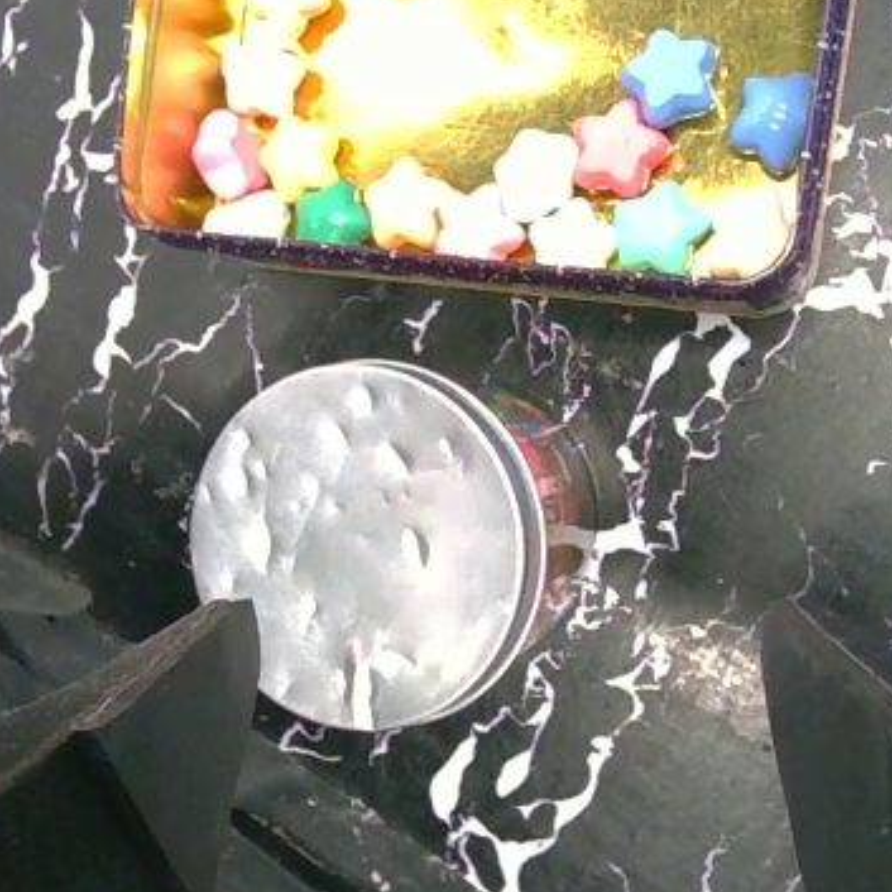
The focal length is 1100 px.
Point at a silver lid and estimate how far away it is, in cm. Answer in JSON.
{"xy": [360, 509], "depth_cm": 24.3}
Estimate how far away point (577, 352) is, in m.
0.294
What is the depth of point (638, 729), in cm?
29.3
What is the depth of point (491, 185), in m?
0.285
